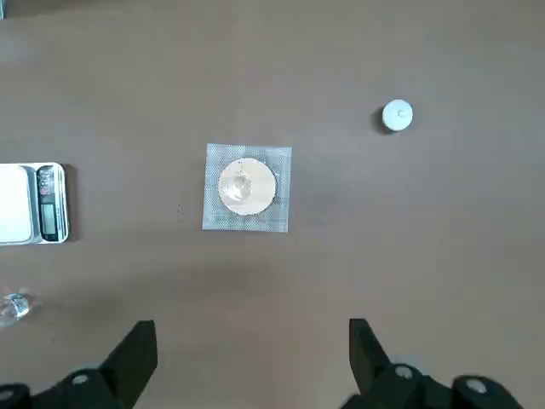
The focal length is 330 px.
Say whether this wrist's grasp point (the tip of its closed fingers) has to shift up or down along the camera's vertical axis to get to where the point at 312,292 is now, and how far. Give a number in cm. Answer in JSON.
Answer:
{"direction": "down", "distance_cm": 10.7}

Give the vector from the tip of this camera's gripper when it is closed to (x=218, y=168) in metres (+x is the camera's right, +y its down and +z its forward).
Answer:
(-0.072, -0.110, 0.329)

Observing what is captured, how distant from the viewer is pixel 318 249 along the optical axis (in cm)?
60.8

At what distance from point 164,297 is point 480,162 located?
63.2 cm

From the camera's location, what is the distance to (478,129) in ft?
1.92

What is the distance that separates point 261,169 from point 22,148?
0.48m

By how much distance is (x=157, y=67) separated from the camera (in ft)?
1.96

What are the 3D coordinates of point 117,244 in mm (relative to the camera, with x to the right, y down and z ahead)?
(-294, 72, 619)

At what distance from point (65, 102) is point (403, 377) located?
70.6cm

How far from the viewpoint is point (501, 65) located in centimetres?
57.6

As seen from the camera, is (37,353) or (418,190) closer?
(418,190)

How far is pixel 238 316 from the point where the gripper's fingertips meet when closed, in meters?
0.49

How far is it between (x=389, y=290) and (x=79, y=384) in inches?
23.25

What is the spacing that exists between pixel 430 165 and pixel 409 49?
0.21 meters

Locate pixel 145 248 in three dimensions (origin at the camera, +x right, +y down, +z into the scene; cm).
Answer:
(-24.1, 8.0, 61.8)

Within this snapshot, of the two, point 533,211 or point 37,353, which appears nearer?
point 533,211

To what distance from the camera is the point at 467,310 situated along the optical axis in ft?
1.99

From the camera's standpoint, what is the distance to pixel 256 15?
0.59 metres

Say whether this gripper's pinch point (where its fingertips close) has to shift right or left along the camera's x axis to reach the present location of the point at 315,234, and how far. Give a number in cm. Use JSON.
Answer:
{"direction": "right", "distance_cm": 8.5}

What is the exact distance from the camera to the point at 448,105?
584 millimetres

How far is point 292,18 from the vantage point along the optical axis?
58.4cm

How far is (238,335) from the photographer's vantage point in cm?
62.3

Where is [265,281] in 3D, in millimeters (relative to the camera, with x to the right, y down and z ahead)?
(-15, 141, 615)

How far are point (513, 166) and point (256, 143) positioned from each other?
0.46 metres
